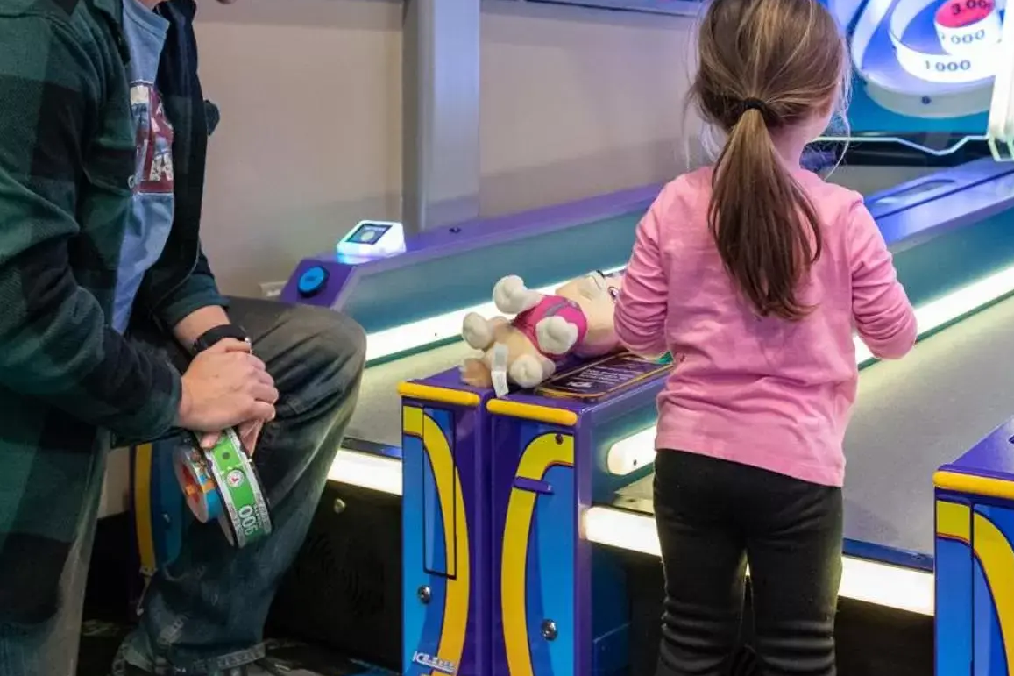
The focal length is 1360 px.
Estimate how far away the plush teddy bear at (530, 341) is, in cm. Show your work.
Endpoints: (462, 333), (615, 333)
True size ≈ 22.3 cm
Size in the image = 615 − 462 = 153 px
Distance from the camera = focal length × true size ÷ size in the image = 1360 × 22.3 ÷ 153 = 198.2 cm
